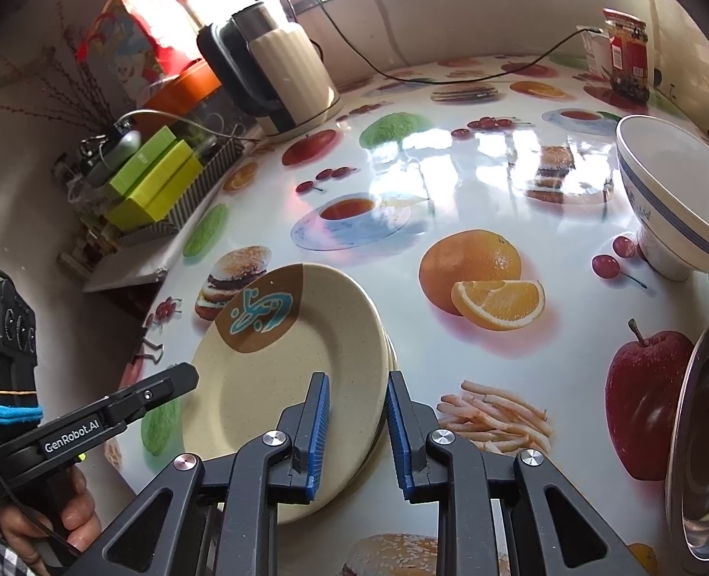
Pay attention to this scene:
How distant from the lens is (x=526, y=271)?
6.07 inches

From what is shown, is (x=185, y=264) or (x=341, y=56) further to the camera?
(x=341, y=56)

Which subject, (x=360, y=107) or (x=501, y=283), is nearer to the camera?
(x=501, y=283)

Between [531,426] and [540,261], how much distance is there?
0.319ft

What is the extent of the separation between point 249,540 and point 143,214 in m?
0.53

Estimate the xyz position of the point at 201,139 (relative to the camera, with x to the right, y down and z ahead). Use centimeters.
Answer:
(-31.8, -31.5, 50.3)

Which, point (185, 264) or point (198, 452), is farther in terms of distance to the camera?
point (185, 264)

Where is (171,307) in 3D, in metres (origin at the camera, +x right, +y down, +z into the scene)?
(-0.213, 0.020, 0.296)

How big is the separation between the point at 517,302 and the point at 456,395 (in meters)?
0.06

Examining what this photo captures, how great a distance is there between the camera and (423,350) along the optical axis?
0.510 ft

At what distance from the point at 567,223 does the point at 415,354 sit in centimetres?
13.6

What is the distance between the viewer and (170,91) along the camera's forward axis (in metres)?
0.39

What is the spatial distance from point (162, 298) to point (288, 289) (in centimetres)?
25.1

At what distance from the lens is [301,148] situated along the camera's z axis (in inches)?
14.72

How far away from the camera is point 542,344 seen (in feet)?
0.42

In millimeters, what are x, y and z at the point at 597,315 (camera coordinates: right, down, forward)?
(133, 13, 121)

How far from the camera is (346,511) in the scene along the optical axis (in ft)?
0.39

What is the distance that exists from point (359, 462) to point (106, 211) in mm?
729

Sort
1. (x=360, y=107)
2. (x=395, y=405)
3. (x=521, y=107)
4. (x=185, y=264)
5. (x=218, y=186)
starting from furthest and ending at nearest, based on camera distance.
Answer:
(x=218, y=186) > (x=360, y=107) > (x=185, y=264) > (x=521, y=107) > (x=395, y=405)

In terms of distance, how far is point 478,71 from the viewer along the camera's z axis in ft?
1.16

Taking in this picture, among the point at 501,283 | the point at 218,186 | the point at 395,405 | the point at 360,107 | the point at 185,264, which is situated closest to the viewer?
the point at 395,405

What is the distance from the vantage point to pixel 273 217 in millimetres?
296

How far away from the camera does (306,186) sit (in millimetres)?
305
